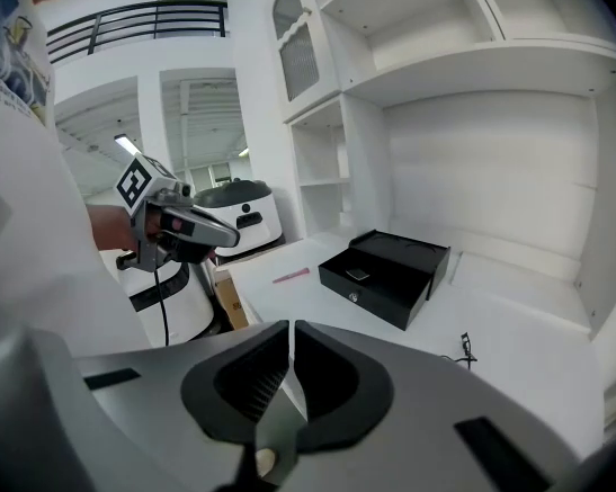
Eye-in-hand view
- viewer distance to the spot at (150, 244): 17.9 cm.
- sensor-to-spot at (231, 107) distance: 227.6 cm.
- the spot at (268, 275) camera distance: 52.3 cm.
- the spot at (339, 187) camera range: 80.8 cm.
- nearest to cam (the spot at (405, 117)|the spot at (145, 162)): The spot at (145, 162).
